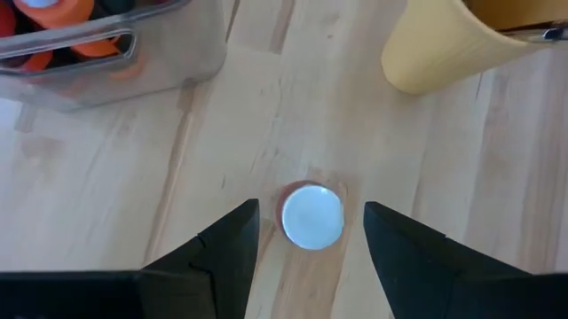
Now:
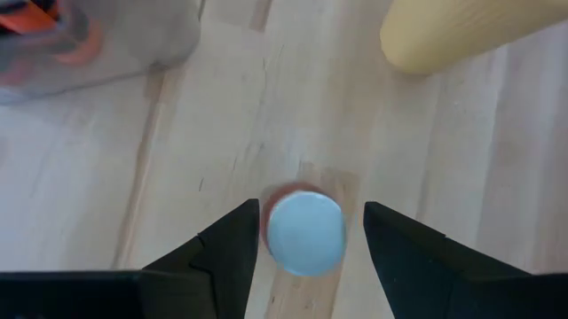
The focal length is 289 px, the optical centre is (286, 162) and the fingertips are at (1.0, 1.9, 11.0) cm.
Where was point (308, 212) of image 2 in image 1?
[313, 202]
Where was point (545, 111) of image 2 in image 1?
[530, 128]
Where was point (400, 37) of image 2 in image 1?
[398, 62]
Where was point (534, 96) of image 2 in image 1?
[520, 114]
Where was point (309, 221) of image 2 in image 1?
[316, 209]
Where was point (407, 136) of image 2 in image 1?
[404, 147]
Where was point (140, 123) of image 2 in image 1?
[173, 130]
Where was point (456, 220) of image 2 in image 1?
[447, 219]
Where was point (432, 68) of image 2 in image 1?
[426, 89]
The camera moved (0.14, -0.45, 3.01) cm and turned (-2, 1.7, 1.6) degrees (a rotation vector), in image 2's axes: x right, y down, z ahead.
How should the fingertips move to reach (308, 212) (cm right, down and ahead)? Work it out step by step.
Match in image 1: (313, 202)
Lens distortion: small
Without the rotation = (313, 202) rotated by (2, -1.7, -1.6) degrees = (305, 191)
Disparity in y = 191 - 212 = -21 px
Pixels from centre = 191 - 162 = 29 px
Depth = (focal length × move down - pixels from centre × move ahead) / disparity = (289 × (-0.45) - 29 × 3.01) / (-21) = (-130.05 - 87.29) / (-21) = -217.34 / (-21) = 10.3 cm
Right of the camera = (x - centre x) × depth / focal length = (308 - 286) × 10.3 / 289 = 0.8 cm
Down from the camera = (y - centre y) × depth / focal length = (212 - 162) × 10.3 / 289 = 1.8 cm
From the fingertips = (right, down, depth) - fingertips = (0.8, 1.8, 10.3) - (1.0, 1.9, 11.0) = (-0.2, -0.1, -0.7) cm
If I closed now, would that point be between the fingertips? yes
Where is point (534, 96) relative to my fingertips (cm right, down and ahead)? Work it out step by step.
Match in image 1: (520, 114)
Lens distortion: small
Without the rotation = (520, 114) rotated by (2, -1.7, -1.6) degrees = (506, 98)
Disparity in x = 506 - 534 = -28 px
Pixels from centre = 506 - 286 = 220 px
Depth = (focal length × move right - pixels from centre × move ahead) / disparity = (289 × 0.14 - 220 × 3.01) / (-28) = (40.46 - 662.2) / (-28) = -621.74 / (-28) = 22.2 cm
Right of the camera ≈ 19.4 cm
Down from the camera ≈ -5.2 cm
From the fingertips = (right, down, depth) - fingertips = (19.4, -5.2, 22.2) - (1.0, 1.9, 11.0) = (18.4, -7.1, 11.2) cm
If I closed now, would that point be between the fingertips? no
